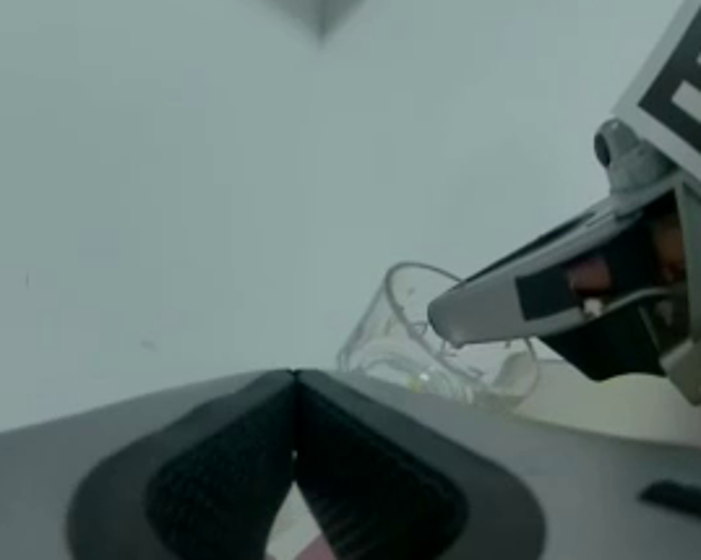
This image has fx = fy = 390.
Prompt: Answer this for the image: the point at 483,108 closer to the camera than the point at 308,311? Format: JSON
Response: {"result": true}

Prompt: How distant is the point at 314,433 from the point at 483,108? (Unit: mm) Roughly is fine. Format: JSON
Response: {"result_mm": 663}

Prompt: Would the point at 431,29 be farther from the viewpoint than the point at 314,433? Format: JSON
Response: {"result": true}

